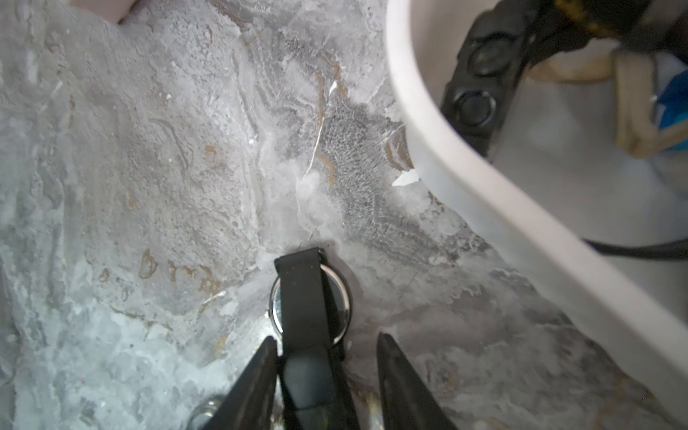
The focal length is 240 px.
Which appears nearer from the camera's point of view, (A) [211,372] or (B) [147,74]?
(A) [211,372]

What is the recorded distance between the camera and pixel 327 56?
137 millimetres

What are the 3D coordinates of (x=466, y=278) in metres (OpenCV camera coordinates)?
(0.060, 0.027, 0.106)

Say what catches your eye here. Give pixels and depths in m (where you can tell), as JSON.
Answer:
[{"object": "watch", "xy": [309, 298], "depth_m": 0.100}, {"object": "white storage box", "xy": [465, 178]}]

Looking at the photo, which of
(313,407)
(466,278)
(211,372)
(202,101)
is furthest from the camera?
(202,101)

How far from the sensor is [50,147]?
182 mm

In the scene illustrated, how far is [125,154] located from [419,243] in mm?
194

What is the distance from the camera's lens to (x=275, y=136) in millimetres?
138

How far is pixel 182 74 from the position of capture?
0.161 metres

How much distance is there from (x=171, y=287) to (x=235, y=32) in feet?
0.502

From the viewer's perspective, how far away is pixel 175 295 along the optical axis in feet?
0.457

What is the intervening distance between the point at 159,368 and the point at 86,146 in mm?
154

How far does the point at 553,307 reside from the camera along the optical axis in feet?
0.320

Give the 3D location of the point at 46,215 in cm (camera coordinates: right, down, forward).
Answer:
(-20.5, 0.2, 17.3)

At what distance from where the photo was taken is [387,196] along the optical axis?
0.119 meters

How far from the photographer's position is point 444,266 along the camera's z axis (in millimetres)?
109

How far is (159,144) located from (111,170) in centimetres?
4.1

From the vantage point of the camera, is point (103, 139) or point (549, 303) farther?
point (103, 139)
